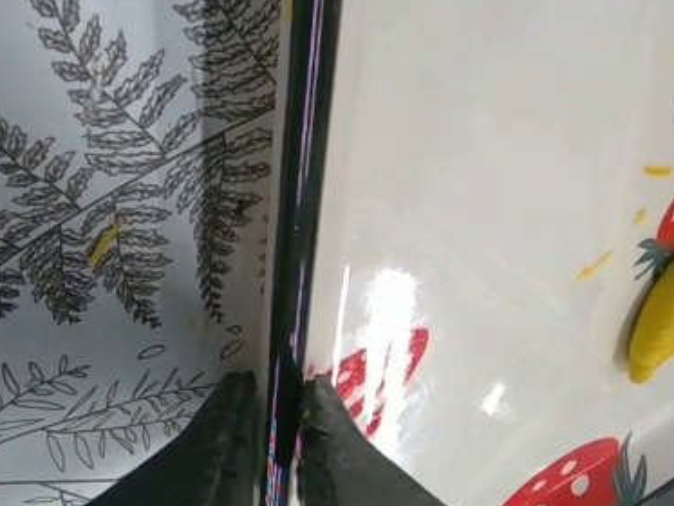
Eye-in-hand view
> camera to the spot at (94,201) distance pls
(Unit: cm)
11.0
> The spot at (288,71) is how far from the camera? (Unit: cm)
11.8
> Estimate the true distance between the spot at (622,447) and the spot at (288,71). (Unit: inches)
8.7
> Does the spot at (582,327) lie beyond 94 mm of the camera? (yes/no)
yes
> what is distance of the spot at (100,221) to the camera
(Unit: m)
0.112
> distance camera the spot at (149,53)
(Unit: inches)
4.1
